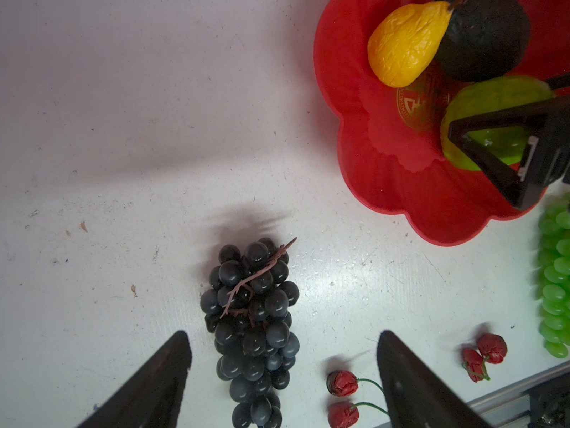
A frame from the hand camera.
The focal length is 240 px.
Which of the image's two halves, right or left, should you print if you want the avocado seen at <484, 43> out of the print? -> left
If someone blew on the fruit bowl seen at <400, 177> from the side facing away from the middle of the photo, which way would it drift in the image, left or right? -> left
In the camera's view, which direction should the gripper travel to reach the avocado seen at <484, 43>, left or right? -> right
